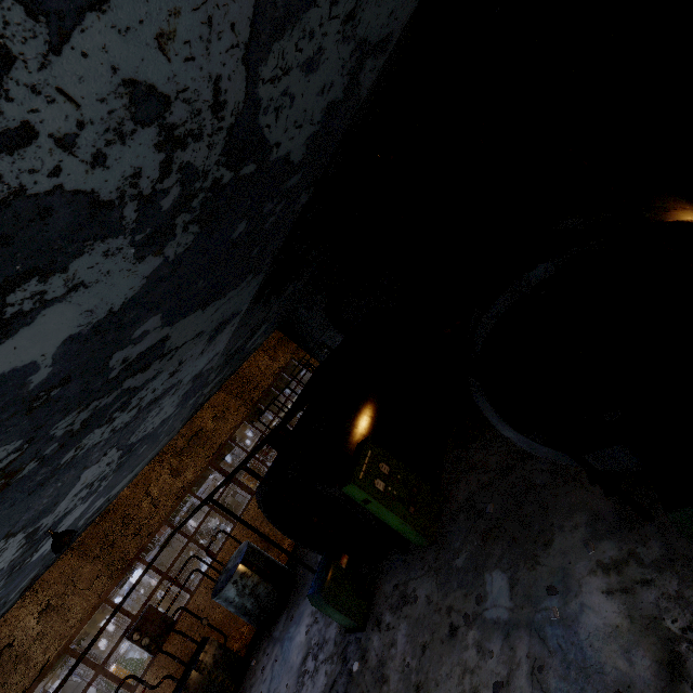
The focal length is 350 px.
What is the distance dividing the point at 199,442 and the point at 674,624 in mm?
15299

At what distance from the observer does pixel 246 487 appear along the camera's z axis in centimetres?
1530

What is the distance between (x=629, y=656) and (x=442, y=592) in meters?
3.36

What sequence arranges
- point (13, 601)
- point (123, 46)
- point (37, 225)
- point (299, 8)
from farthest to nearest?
point (13, 601)
point (299, 8)
point (37, 225)
point (123, 46)

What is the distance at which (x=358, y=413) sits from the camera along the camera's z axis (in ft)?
32.4

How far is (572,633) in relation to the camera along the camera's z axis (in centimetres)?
460

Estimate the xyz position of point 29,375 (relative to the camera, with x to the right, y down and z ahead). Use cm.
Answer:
(-285, 26, 312)

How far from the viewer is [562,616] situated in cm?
482

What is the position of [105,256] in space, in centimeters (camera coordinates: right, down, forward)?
(-201, -75, 289)

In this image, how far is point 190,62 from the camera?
2283mm

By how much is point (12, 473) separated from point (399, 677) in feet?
23.2

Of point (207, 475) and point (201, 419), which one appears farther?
point (207, 475)

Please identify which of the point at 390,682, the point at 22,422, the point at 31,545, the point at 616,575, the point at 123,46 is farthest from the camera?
the point at 31,545

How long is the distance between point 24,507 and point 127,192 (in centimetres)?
553

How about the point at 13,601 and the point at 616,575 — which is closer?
the point at 616,575

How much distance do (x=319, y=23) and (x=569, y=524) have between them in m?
7.43

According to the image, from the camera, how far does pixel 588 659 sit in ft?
14.1

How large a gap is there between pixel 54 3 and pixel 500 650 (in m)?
7.93

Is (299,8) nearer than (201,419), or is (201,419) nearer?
(299,8)

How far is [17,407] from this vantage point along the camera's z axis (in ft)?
10.8

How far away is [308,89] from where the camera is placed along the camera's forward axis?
392 cm

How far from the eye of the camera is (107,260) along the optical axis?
9.69 ft

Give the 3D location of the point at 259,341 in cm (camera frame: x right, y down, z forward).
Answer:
(-454, -25, 1803)
